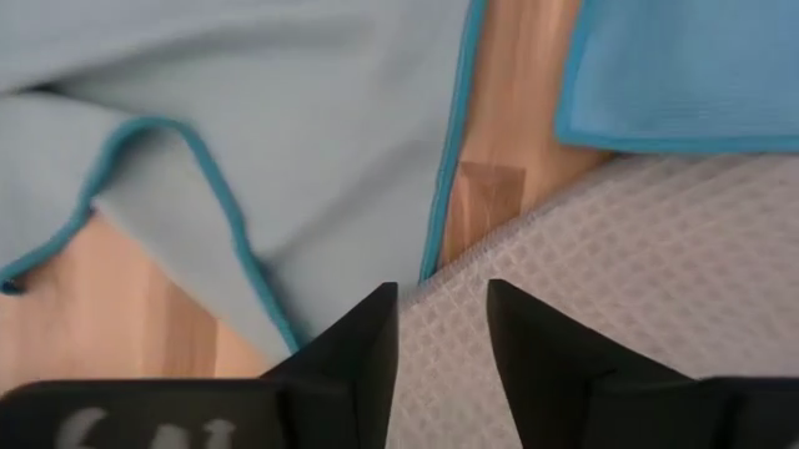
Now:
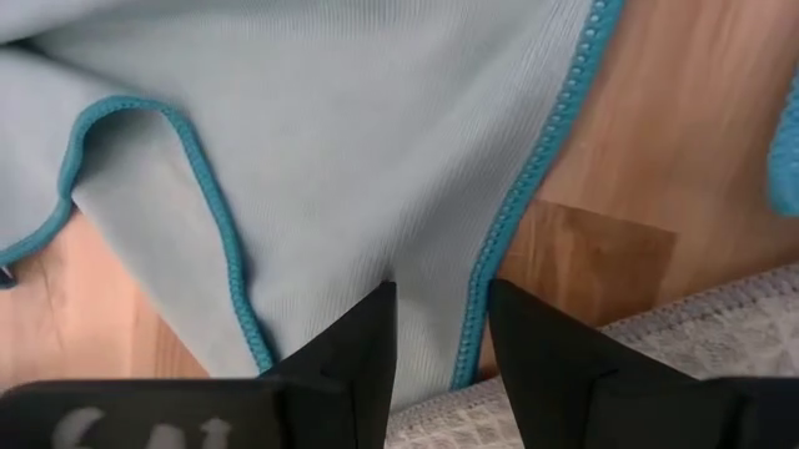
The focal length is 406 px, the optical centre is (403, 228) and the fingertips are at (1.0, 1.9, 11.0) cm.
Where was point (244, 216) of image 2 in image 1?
[244, 200]
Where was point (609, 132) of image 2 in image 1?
[487, 104]
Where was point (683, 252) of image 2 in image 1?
[530, 179]
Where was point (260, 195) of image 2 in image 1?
[252, 184]
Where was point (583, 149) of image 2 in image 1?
[477, 120]
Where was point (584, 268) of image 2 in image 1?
[477, 199]
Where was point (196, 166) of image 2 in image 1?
[204, 166]
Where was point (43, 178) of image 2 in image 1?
[60, 195]
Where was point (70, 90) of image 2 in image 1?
[94, 118]
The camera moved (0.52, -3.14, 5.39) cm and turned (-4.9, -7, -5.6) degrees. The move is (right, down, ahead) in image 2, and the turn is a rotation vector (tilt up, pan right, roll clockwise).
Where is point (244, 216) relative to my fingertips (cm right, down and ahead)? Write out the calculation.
Match in image 1: (244, 200)
Lens distortion: small
Without the rotation = (244, 200) rotated by (4.9, 7, 5.6) degrees = (302, 154)
Shift in y = 154 - 216 = -62 px
Pixels from centre = 154 - 228 = -74 px
Depth = (focal length * move down - pixels from centre * move ahead) / shift = (406 * (-3.14) - (-74) * 5.39) / (-62) = (-1274.84 - (-398.86)) / (-62) = -875.98 / (-62) = 14.1 cm
Right of the camera = (x - centre x) * depth / focal length = (244 - 403) * 14.1 / 406 = -5.5 cm
Down from the camera = (y - centre y) * depth / focal length = (216 - 228) * 14.1 / 406 = -0.4 cm
Offset = (right, down, depth) - fingertips = (-5.5, -0.4, 14.1) - (1.0, 1.9, 11.0) = (-6.5, -2.3, 3.1) cm
If I closed now, would that point be between the fingertips? no
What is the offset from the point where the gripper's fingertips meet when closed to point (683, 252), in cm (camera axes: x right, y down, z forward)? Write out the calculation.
Match in image 1: (530, 179)
Lens distortion: small
Without the rotation = (530, 179) rotated by (4.9, 7, 5.6) degrees = (595, 156)
Shift in y = 156 - 252 = -96 px
Pixels from centre = 156 - 228 = -72 px
Depth = (focal length * move down - pixels from centre * move ahead) / shift = (406 * (-3.14) - (-72) * 5.39) / (-96) = (-1274.84 - (-388.08)) / (-96) = -886.76 / (-96) = 9.2 cm
Right of the camera = (x - centre x) * depth / focal length = (683 - 403) * 9.2 / 406 = 6.3 cm
Down from the camera = (y - centre y) * depth / focal length = (252 - 228) * 9.2 / 406 = 0.5 cm
Offset = (right, down, depth) - fingertips = (6.3, 0.5, 9.2) - (1.0, 1.9, 11.0) = (5.3, -1.4, -1.8) cm
If I closed now, would that point be between the fingertips? no
